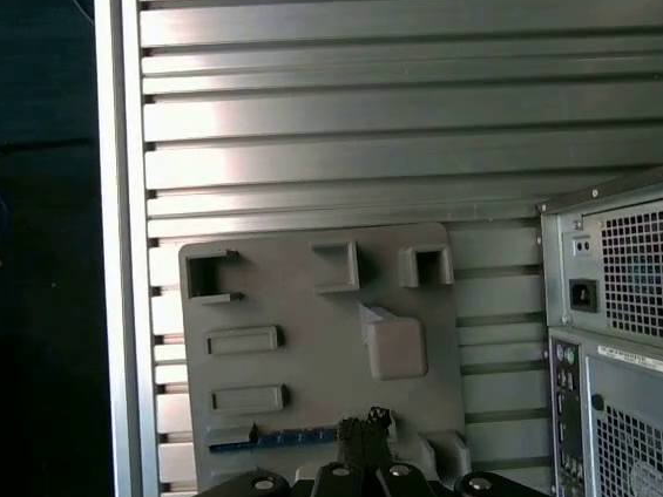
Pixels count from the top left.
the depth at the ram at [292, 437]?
About 35.4 centimetres from the camera.
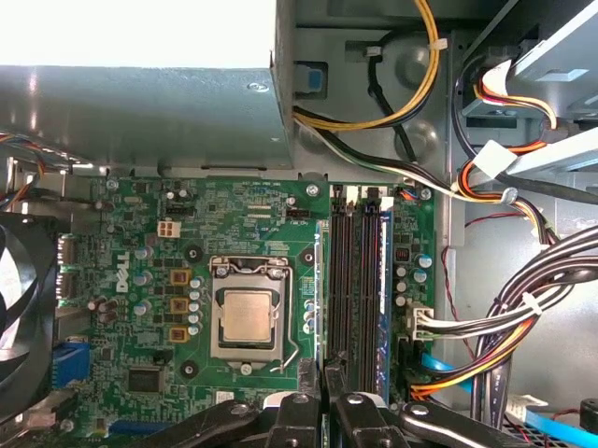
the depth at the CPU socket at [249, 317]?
About 23.5 centimetres from the camera.
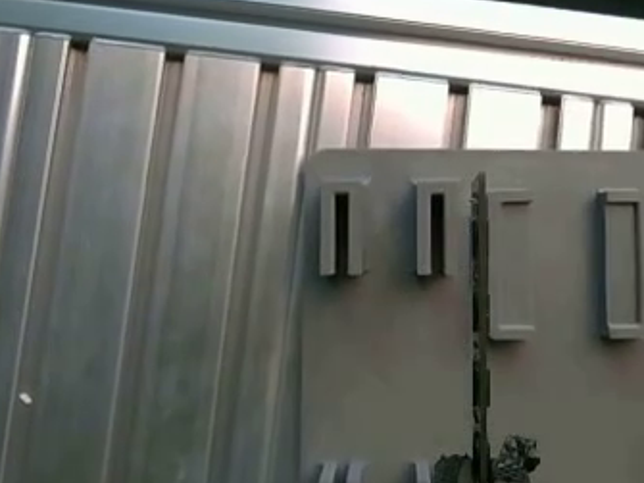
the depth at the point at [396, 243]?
About 30.7 centimetres from the camera.
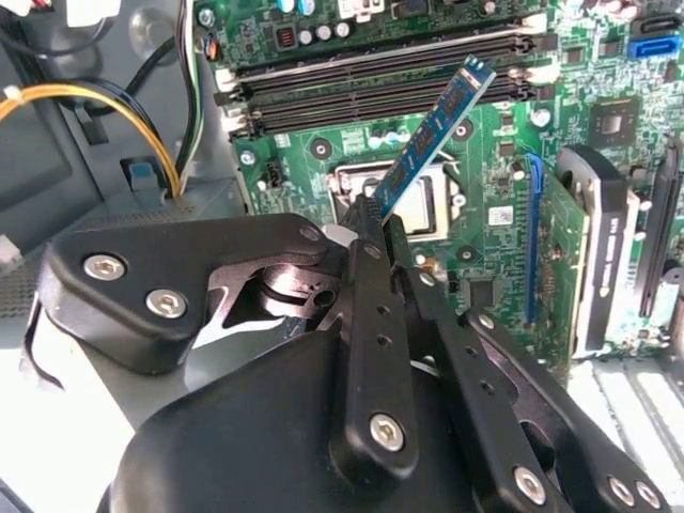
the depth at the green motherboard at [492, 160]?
About 22.5 centimetres from the camera.
